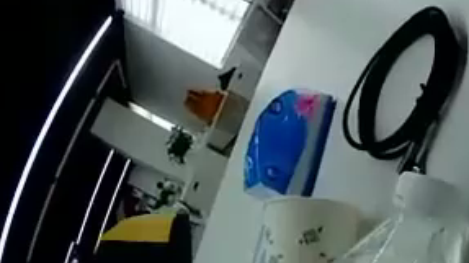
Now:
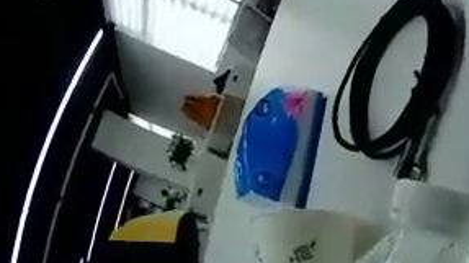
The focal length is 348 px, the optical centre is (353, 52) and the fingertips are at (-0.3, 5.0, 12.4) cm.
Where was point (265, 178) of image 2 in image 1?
[274, 172]
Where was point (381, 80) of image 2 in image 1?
[389, 90]
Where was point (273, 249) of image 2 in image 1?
[284, 231]
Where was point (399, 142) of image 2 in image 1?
[403, 145]
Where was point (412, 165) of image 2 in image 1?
[413, 165]
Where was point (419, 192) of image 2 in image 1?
[419, 183]
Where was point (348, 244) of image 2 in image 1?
[351, 231]
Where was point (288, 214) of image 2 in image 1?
[298, 202]
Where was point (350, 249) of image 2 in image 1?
[352, 235]
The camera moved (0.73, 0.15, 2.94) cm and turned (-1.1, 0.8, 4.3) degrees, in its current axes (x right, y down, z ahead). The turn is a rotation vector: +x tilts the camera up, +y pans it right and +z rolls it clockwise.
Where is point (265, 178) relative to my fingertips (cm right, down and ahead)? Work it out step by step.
In image 1: (274, 172)
Lens distortion: too large to triangulate
Estimated depth ≈ 33.0 cm
Right of the camera ≈ -9.0 cm
Down from the camera ≈ 12.9 cm
Offset = (right, down, depth) - fingertips = (-9.0, 12.9, 33.0) - (-0.3, 5.0, 12.4) = (-8.7, 7.9, 20.6) cm
Would closing now pinch that exact spot? no
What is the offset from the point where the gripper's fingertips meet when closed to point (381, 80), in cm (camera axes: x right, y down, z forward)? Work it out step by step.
In image 1: (389, 90)
Lens distortion: small
With the camera's turn undone = (389, 90) rotated by (1.1, -0.8, -4.3) degrees = (387, 81)
Parallax in x = 387 - 381 = 6 px, too small to triangulate
Estimated depth ≈ 29.0 cm
Right of the camera = (x - centre x) * depth / focal length = (381 - 353) * 29.0 / 348 = 2.3 cm
Down from the camera = (y - centre y) * depth / focal length = (80 - 52) * 29.0 / 348 = 2.3 cm
Offset = (right, down, depth) - fingertips = (2.3, 2.3, 29.0) - (-0.3, 5.0, 12.4) = (2.6, -2.7, 16.6) cm
Would closing now pinch that exact spot? no
